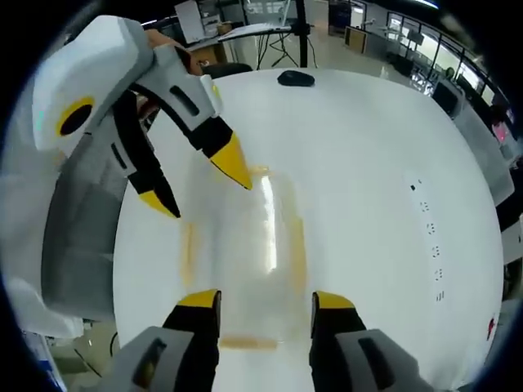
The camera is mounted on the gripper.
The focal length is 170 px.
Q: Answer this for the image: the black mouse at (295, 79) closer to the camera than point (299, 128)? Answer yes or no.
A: No
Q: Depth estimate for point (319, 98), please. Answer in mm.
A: 344 millimeters
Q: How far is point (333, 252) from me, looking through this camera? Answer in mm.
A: 210 millimeters
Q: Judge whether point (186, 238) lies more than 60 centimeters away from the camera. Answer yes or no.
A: No
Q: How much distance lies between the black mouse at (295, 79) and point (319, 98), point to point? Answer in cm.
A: 9.6 centimeters
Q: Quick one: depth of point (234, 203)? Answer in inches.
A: 10.1 inches
